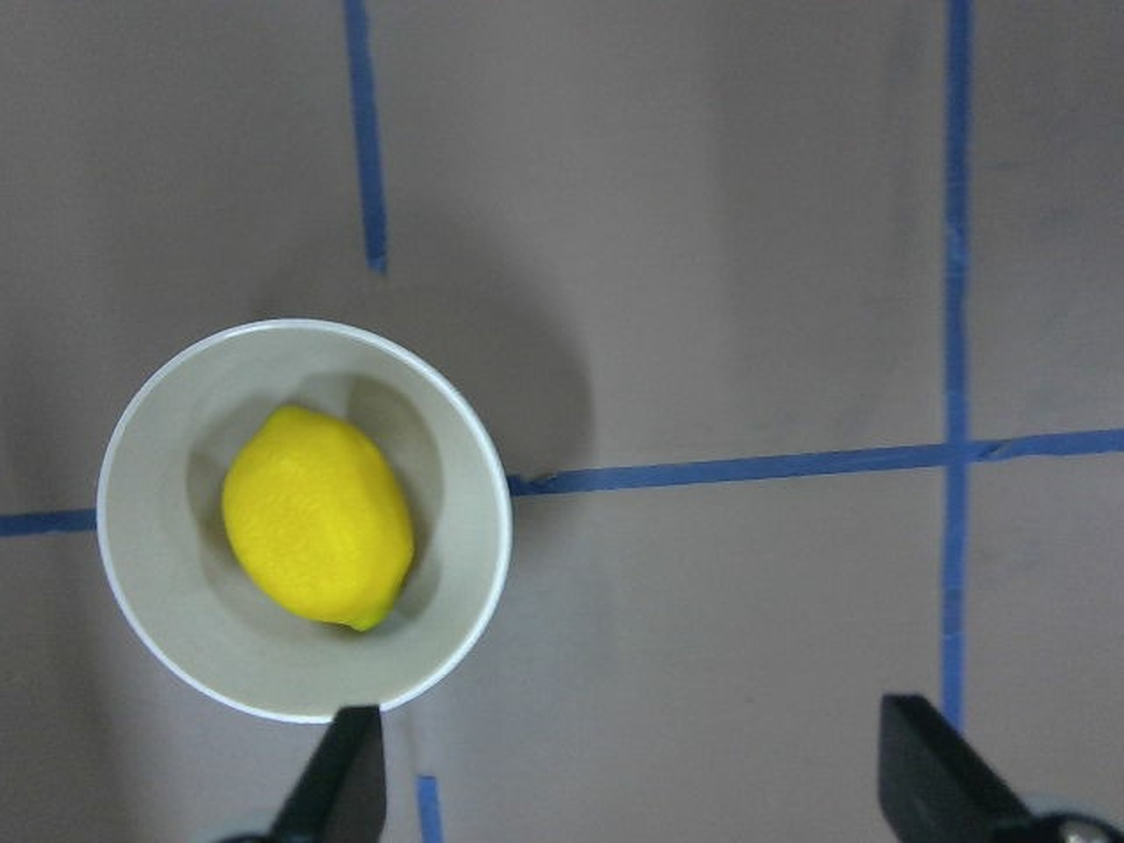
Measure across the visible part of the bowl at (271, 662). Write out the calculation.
Actual size ≈ 15.1 cm
Edges: (97, 520), (510, 520)
Size in the image = 510 − 97 = 413 px
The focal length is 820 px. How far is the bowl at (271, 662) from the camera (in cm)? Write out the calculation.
Distance from the camera = focal length × actual size / size in the image = 820 × 15.1 / 413 = 30.0 cm
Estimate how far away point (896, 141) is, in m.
0.334
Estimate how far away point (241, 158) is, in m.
0.341
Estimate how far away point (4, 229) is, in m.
0.348
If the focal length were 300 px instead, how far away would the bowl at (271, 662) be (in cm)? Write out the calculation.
Distance from the camera = focal length × actual size / size in the image = 300 × 15.1 / 413 = 11.0 cm
